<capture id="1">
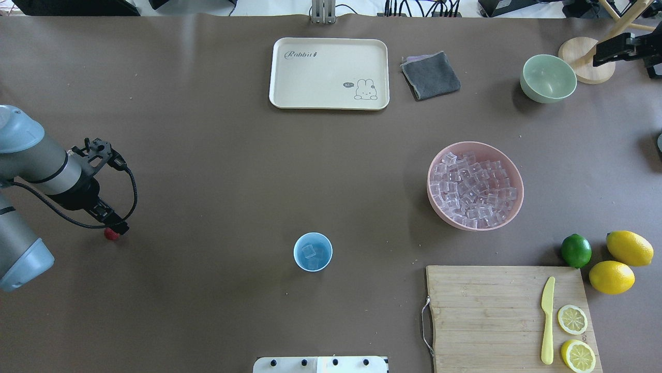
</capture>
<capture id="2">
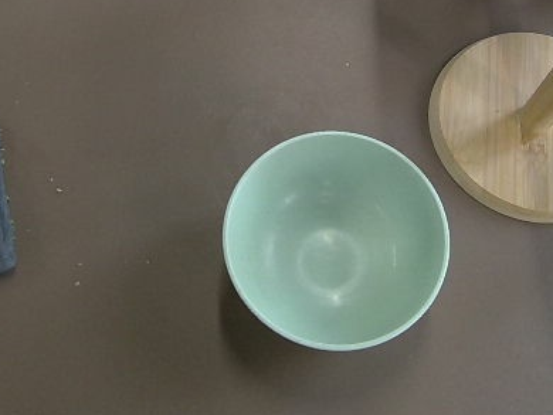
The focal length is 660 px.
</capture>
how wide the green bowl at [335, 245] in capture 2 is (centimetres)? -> 13.3 cm
